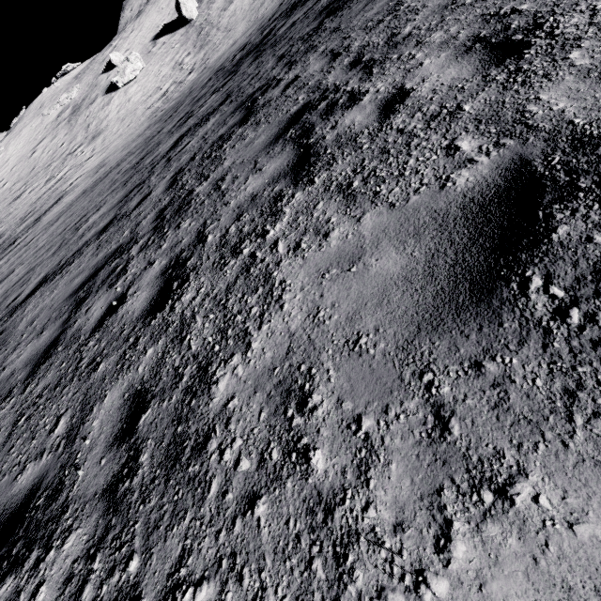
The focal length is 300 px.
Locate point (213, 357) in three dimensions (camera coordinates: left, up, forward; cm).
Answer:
(64, -42, 221)

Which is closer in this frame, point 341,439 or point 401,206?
point 341,439

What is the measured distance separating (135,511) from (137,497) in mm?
73

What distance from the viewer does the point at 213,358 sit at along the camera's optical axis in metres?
2.20

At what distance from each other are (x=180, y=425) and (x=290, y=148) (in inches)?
141

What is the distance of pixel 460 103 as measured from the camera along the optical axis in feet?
8.59

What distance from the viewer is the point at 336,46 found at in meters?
6.30

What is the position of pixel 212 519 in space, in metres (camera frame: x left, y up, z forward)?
(0.43, -1.08, 1.47)

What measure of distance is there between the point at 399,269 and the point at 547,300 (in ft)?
2.40

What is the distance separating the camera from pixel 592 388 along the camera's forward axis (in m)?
1.07

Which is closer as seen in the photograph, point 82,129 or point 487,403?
point 487,403

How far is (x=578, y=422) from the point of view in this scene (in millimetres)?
1038

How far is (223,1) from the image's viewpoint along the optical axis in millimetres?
29406

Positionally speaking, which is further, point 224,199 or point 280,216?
point 224,199

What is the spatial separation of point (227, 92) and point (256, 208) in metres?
9.56

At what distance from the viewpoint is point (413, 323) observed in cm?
157

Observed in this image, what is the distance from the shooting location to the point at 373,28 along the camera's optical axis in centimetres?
568

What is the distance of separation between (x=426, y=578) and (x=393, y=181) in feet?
7.80

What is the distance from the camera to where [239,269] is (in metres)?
2.78

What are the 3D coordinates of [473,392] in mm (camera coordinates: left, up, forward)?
(-719, -384, 1247)

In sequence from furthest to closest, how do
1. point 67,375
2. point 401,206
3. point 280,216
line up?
1. point 67,375
2. point 280,216
3. point 401,206

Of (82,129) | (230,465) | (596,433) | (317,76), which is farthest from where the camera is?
(82,129)

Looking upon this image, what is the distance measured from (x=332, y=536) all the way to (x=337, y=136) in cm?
368
